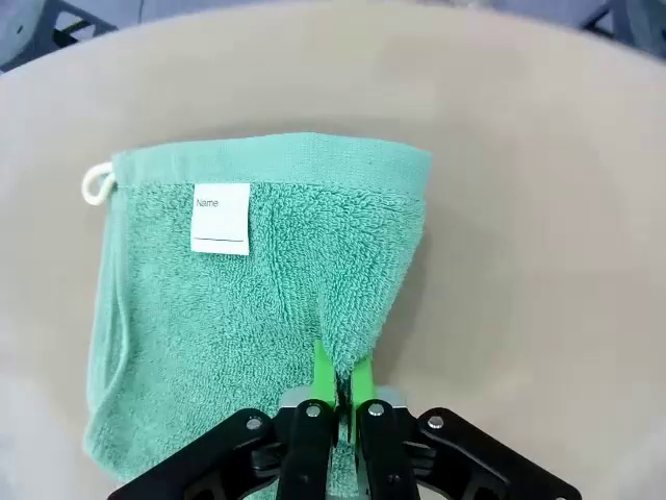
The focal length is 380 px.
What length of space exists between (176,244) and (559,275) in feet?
0.60

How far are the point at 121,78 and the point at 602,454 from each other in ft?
1.26

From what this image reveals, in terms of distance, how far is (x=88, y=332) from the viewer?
0.681ft

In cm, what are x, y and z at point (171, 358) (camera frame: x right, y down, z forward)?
(-7.5, 4.6, 15.8)

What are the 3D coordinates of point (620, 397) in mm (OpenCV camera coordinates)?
(167, 81, 164)

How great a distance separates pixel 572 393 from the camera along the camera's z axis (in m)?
0.17

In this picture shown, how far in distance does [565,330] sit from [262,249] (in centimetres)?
15.5

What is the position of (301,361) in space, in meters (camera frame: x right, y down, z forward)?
(-0.013, 0.041, 0.146)

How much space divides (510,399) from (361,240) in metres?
0.12

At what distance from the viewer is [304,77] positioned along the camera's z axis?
18.1cm

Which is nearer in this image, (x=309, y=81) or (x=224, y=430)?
(x=224, y=430)

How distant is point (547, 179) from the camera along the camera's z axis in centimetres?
16.7

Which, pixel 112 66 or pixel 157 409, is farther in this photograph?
pixel 112 66

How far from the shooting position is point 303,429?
3.62 inches

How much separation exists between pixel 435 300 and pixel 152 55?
0.726 feet

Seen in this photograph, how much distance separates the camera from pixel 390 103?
0.578 feet

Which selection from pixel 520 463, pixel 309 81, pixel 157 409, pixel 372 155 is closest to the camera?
pixel 520 463

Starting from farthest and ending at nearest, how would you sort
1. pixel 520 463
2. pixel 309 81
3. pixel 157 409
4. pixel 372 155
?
pixel 309 81
pixel 157 409
pixel 372 155
pixel 520 463

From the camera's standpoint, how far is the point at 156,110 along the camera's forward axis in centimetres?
19.4

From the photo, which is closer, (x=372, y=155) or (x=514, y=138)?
(x=372, y=155)

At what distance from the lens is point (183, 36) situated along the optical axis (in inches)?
7.50

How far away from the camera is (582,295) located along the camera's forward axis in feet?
0.55

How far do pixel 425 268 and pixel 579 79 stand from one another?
5.48 inches
